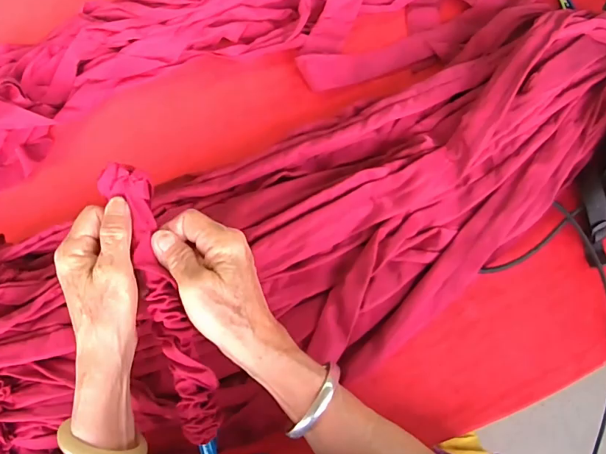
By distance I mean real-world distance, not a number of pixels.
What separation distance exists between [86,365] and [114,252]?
7.9cm

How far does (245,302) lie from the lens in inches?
11.02

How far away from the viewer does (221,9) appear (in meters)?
0.540

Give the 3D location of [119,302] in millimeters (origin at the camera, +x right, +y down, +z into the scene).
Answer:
(-114, 49, 266)

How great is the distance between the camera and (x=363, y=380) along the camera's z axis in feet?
1.235

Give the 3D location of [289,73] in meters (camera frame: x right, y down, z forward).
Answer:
(-0.010, -0.185, 0.533)

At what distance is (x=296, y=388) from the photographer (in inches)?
11.24

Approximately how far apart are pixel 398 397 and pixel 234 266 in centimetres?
19.8

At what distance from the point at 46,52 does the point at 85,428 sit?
58.2cm

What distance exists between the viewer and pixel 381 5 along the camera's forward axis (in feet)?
1.797

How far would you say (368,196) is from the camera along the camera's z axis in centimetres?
40.1

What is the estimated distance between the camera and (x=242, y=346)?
278 millimetres

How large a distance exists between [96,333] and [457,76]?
1.334 ft

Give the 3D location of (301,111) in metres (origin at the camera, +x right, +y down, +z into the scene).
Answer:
(0.002, -0.133, 0.522)

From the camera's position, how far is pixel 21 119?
53.0cm

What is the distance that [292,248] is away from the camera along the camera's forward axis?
1.274 ft
